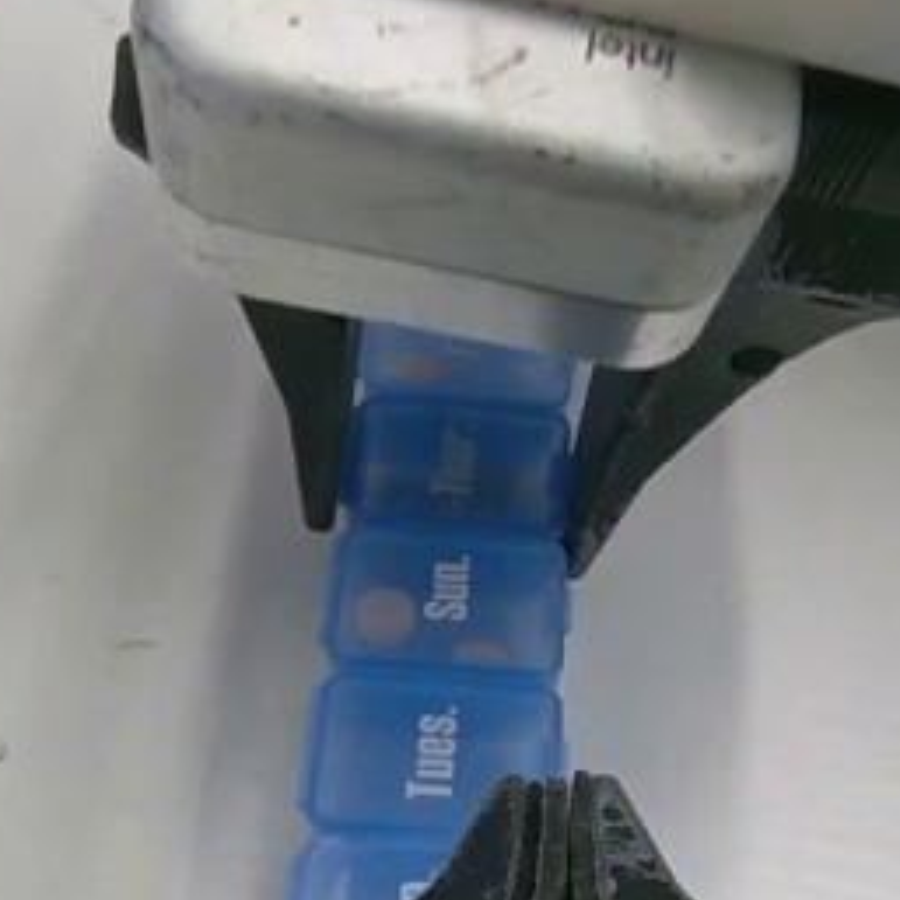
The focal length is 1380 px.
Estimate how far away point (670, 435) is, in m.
0.210
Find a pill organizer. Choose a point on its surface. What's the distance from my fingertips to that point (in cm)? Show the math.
Where the fingertips would meet: pixel (566, 810), depth: about 14.9 cm
Pill organizer: pixel (460, 597), depth: about 22.7 cm
Ahead = object depth - fingertip depth = 22.7 - 14.9 = 7.8 cm
Right of the fingertips: about -1.7 cm
Down from the fingertips: about -2.6 cm
Total distance = sqrt(ahead^2 + right^2 + down^2) = sqrt(7.8^2 + (-1.7)^2 + (-2.6)^2) = 8.4 cm
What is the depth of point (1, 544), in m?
0.248
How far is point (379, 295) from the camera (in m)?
0.100
